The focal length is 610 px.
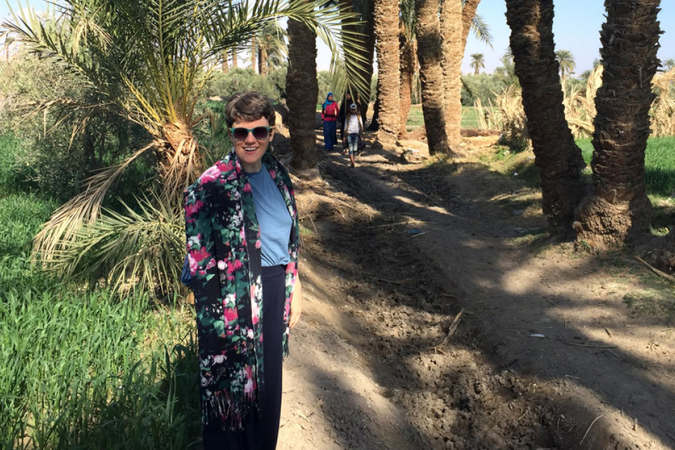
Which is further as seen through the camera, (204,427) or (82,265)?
(82,265)

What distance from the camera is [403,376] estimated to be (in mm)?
5414

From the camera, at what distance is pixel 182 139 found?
6168mm

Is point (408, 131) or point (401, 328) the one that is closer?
point (401, 328)

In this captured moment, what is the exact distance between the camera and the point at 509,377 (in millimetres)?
5172

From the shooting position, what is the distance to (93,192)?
6215 mm

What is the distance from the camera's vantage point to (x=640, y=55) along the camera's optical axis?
6.58m

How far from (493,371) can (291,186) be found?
3.12m

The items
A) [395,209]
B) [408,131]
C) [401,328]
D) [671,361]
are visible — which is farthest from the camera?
[408,131]

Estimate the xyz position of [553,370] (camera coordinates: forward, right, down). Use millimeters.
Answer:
(5086, 1802, 1209)

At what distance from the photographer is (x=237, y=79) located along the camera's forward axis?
121 ft

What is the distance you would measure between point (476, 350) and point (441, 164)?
32.7ft

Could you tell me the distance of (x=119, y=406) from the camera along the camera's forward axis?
346 centimetres

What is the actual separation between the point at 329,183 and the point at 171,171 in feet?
20.3

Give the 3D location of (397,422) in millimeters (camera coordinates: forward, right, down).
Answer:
(4496, 445, 1456)

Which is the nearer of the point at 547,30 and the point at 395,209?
the point at 547,30

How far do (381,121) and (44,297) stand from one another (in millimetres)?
15754

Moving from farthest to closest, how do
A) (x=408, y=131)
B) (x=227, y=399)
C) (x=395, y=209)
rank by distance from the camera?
(x=408, y=131) > (x=395, y=209) > (x=227, y=399)

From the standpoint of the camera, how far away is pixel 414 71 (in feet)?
88.3

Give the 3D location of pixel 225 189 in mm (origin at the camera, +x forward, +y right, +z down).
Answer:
(2732, -500, -157)

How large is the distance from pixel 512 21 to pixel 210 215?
6194 mm

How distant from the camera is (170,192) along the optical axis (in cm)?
612

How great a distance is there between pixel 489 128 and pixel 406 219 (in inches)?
505
